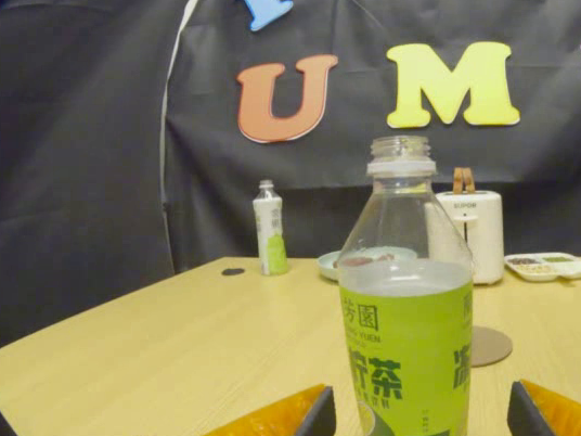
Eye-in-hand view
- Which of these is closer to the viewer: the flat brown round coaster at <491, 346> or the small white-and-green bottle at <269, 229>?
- The flat brown round coaster
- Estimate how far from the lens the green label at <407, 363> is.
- 120 mm
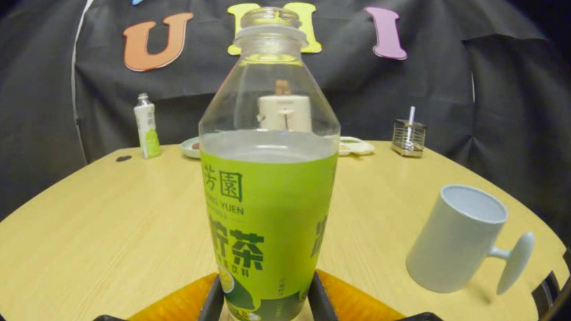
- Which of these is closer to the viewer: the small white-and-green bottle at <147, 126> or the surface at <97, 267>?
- The surface at <97, 267>
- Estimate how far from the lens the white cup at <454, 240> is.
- 127 mm
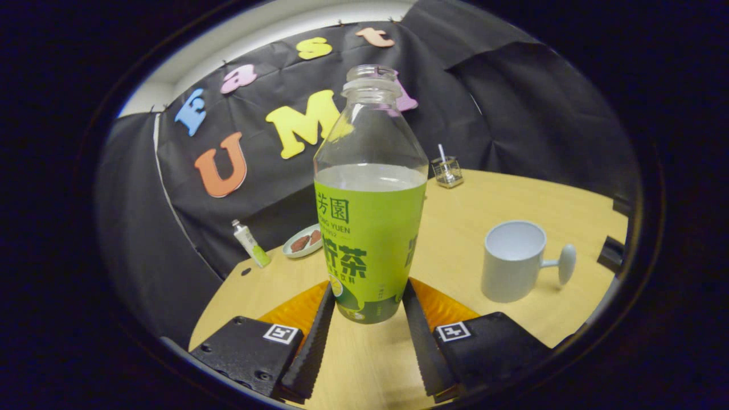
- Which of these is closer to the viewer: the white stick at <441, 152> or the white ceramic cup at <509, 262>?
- The white ceramic cup
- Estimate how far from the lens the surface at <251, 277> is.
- 453 mm
